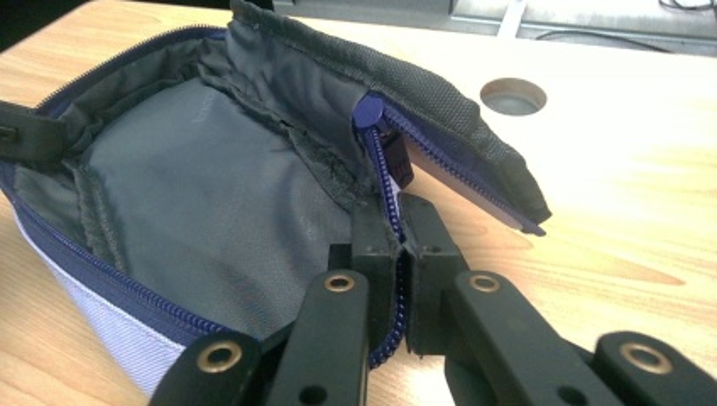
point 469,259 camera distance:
0.21 m
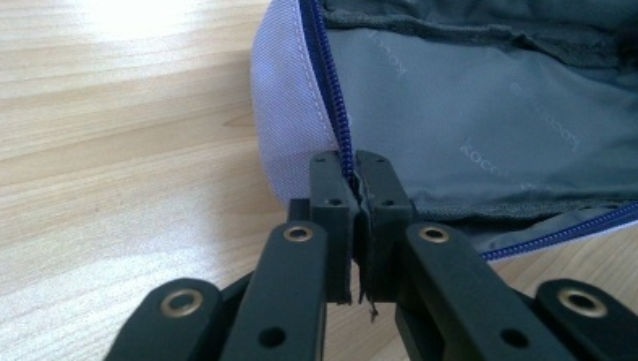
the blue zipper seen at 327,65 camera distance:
0.11 m
